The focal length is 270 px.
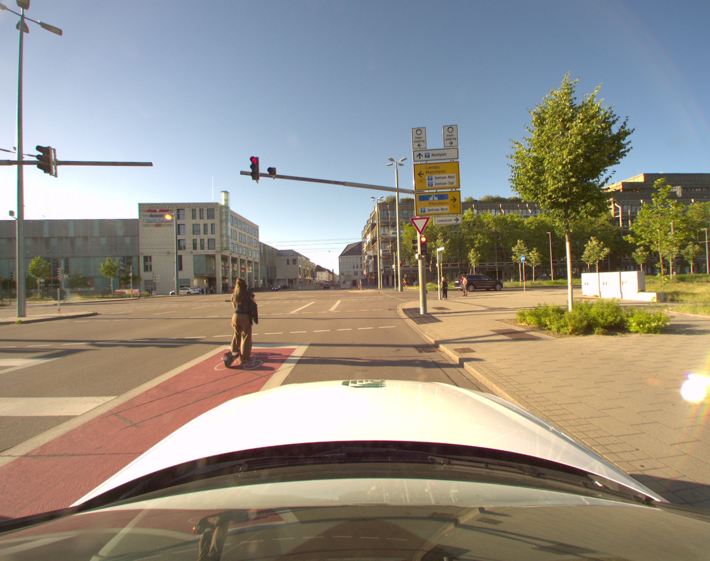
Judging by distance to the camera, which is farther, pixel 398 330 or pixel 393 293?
pixel 393 293

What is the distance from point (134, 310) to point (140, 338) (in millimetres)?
11983

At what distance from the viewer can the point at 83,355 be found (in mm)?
5663

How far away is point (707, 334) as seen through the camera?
541 centimetres

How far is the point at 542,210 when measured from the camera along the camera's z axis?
25.5 ft

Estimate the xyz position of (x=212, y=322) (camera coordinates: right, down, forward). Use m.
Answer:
(-5.72, 1.67, 10.29)

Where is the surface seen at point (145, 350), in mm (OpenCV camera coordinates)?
(-4896, 1610, 6076)

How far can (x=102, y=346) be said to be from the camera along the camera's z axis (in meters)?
6.40

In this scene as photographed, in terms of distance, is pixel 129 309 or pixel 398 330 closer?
pixel 398 330

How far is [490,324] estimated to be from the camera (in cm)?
797

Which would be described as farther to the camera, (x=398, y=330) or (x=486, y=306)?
(x=486, y=306)

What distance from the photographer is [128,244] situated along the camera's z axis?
198ft

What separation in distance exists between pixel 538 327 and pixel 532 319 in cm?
29

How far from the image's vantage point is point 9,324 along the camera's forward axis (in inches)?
412

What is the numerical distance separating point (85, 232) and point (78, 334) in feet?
245

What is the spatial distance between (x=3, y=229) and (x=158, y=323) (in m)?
85.6

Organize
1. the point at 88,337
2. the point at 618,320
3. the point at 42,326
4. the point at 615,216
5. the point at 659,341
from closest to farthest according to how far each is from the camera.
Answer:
1. the point at 659,341
2. the point at 618,320
3. the point at 88,337
4. the point at 42,326
5. the point at 615,216

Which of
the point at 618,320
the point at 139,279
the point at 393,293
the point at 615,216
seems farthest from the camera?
the point at 615,216

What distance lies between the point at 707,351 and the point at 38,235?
9459 centimetres

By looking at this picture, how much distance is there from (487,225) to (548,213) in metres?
55.8

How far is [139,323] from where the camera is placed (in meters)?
10.2

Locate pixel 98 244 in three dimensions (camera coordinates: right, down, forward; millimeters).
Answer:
(-58589, -7533, 59521)

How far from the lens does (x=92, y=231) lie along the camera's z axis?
59.6 m
